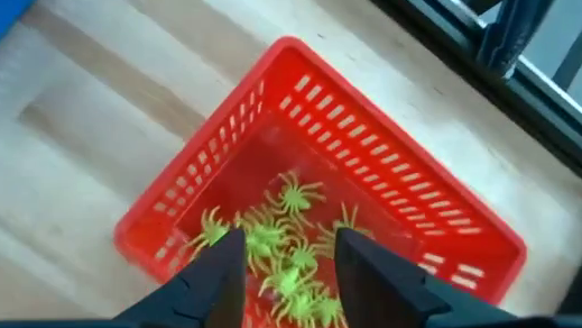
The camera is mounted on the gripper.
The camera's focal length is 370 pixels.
Prompt: Horizontally in the frame, is the hand to the right or left of the light green decoration near (x=323, y=246)?
(A) left
(B) right
Response: A

Prompt: Is the shortest distance from the light green spider trinket near (x=295, y=197) to the gripper's pointing ray at most 1 centimeter?
(A) No
(B) Yes
Response: A

Prompt: Would a 17 centimeters advance of the gripper leave its fingertips short of the spot where they're even with the light green decoration near (x=323, y=246)?
(A) No
(B) Yes
Response: A

Prompt: Will moving the gripper forward by 7 centimeters overshoot the light green spider trinket near (x=295, y=197) at the fingertips?
(A) Yes
(B) No
Response: B

